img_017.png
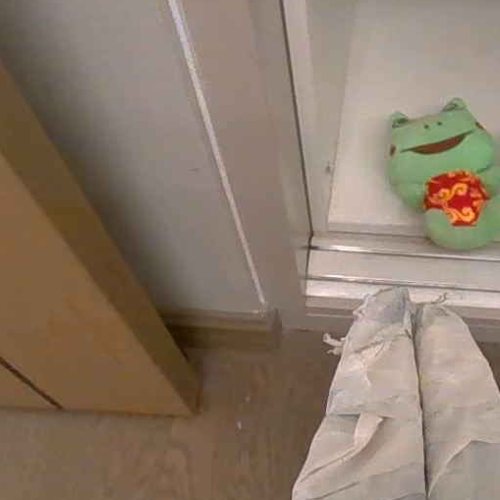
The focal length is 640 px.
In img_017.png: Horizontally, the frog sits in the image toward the right.
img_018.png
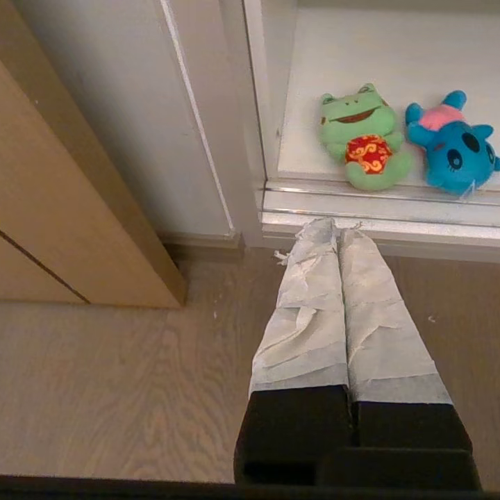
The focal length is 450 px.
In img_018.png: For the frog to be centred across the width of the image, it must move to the left.
